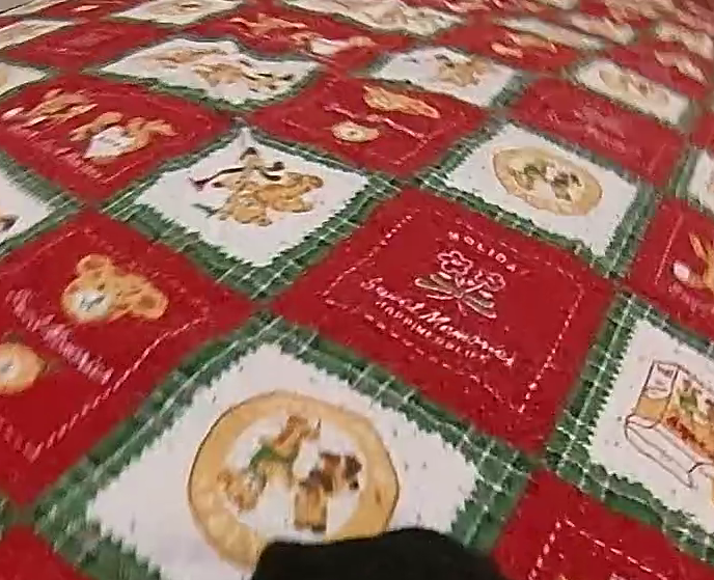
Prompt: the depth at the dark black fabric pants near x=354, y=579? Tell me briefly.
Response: About 12.4 cm.

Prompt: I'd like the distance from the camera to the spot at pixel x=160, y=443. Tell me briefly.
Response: Around 15.1 cm.

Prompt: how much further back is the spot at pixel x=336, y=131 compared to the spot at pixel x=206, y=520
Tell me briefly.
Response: Around 16.1 cm deeper.

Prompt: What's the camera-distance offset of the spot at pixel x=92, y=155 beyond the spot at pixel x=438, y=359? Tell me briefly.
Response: It's 8.4 cm farther away.

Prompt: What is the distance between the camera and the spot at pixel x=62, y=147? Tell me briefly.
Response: 27.5 cm or so.

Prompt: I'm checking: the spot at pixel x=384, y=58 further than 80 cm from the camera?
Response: no

